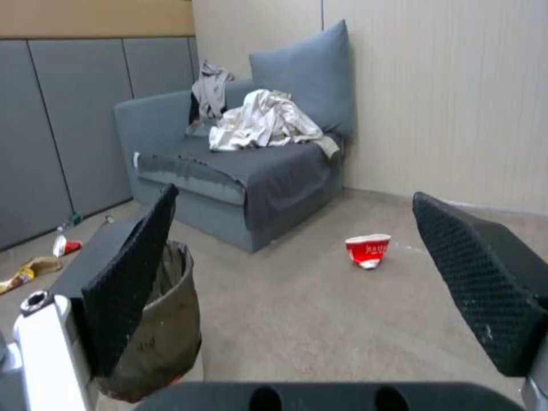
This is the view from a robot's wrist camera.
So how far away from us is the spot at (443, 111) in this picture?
About 123.7 cm from the camera.
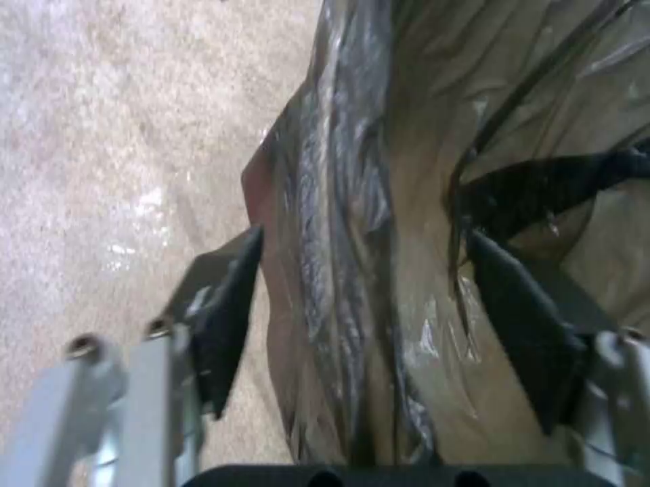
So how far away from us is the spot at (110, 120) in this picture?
About 30.8 cm from the camera.
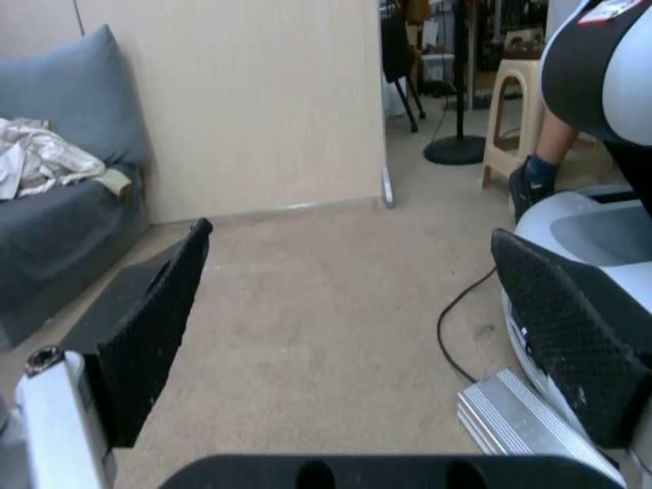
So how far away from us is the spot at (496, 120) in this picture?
About 135.9 cm from the camera.
